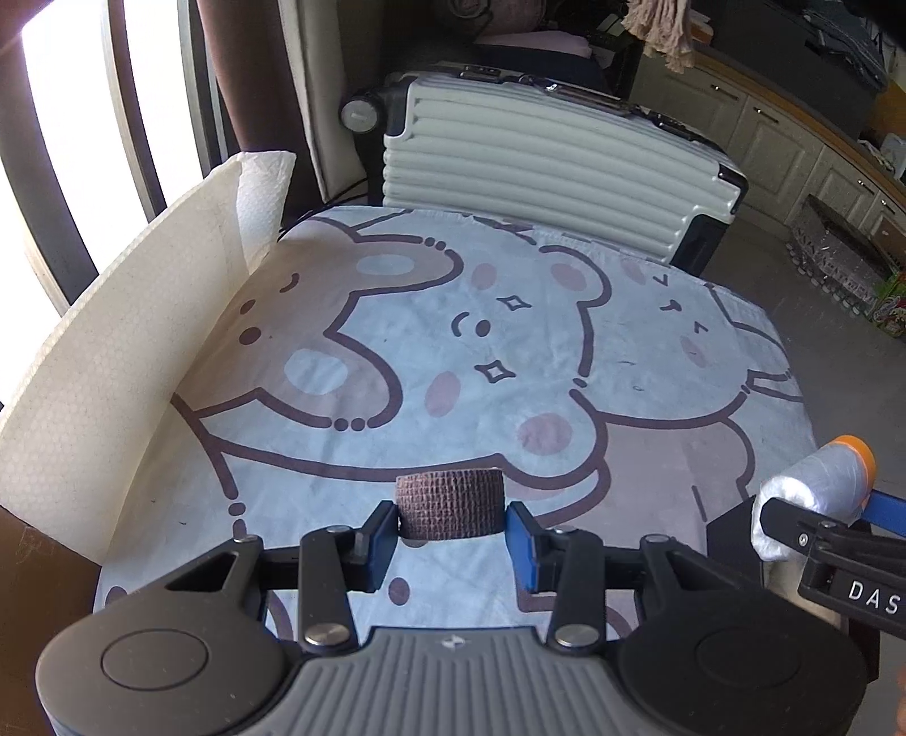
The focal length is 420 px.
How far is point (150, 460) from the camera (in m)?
0.318
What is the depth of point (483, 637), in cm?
6.1
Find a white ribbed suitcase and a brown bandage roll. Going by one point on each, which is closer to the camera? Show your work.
White ribbed suitcase: pixel (476, 139), depth ≈ 43.9 cm
Brown bandage roll: pixel (441, 504), depth ≈ 14.3 cm
Comparison: 14.3 < 43.9
Closer: brown bandage roll
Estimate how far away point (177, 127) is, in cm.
37.0
